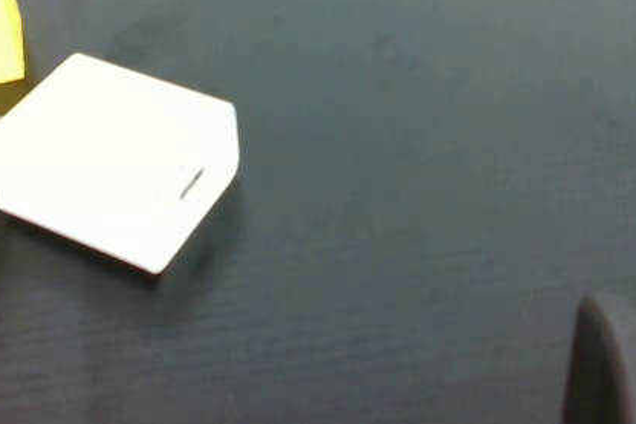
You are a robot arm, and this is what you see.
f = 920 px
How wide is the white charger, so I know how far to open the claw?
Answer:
5.6 centimeters
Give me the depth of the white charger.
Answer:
22.0 centimeters
